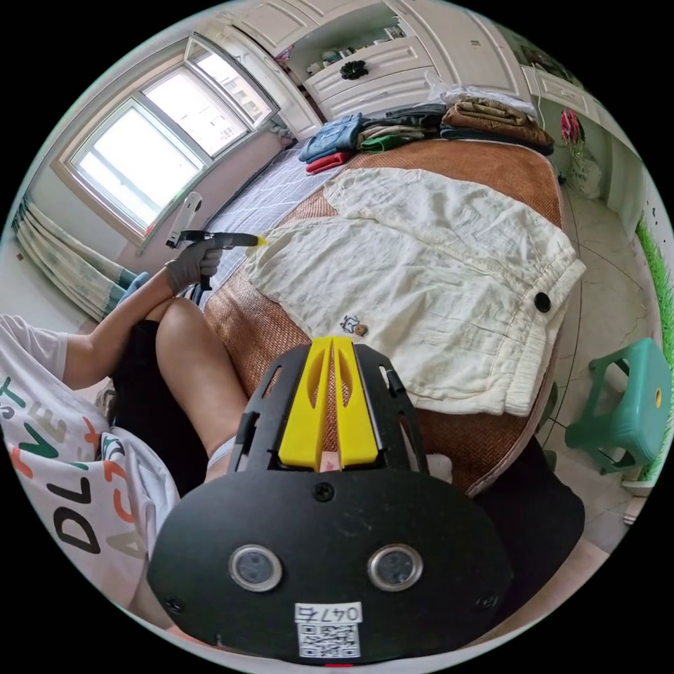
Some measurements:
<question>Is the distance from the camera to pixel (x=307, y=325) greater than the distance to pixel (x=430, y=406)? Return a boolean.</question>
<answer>True</answer>
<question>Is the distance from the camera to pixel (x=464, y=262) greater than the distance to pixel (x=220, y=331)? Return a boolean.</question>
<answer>False</answer>
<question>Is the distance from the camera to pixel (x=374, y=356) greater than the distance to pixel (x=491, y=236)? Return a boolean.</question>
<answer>False</answer>
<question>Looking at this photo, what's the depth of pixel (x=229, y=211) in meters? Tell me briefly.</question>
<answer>In camera coordinates, pixel (x=229, y=211) has a depth of 1.120 m.</answer>
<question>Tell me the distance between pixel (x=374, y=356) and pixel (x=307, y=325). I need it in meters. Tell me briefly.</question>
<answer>Straight-line distance, pixel (x=374, y=356) to pixel (x=307, y=325): 0.167 m.</answer>
